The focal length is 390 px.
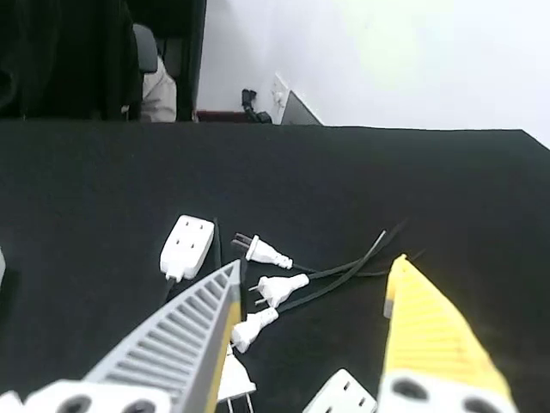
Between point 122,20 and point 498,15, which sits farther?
point 498,15

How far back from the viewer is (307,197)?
0.412 metres

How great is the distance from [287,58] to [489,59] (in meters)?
0.704

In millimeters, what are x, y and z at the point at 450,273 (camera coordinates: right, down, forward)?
(179, 69, 380)

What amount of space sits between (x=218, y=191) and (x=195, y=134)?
0.101 metres

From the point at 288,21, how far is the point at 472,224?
1.022 metres

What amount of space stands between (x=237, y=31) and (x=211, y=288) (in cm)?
142.0

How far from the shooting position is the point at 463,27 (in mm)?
745

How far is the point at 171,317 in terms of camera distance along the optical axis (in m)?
0.097

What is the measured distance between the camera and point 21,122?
0.390 metres

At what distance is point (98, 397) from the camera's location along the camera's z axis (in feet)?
0.235

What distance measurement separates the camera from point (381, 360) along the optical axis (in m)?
0.288

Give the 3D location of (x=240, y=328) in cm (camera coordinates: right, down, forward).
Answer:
(-1.7, 8.4, 26.1)

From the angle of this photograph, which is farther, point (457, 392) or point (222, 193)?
point (222, 193)

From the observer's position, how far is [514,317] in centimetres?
35.7

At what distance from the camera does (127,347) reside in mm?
87

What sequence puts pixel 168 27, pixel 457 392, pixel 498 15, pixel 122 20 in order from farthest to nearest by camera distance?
pixel 168 27 → pixel 498 15 → pixel 122 20 → pixel 457 392

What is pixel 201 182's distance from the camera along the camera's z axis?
0.386m

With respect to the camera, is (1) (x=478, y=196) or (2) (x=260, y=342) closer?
(2) (x=260, y=342)

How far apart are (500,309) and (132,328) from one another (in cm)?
32.1

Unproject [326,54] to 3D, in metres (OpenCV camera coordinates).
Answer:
(0.169, -0.414, 1.107)

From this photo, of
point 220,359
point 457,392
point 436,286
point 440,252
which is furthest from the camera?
point 440,252

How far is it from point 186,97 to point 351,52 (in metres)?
0.719
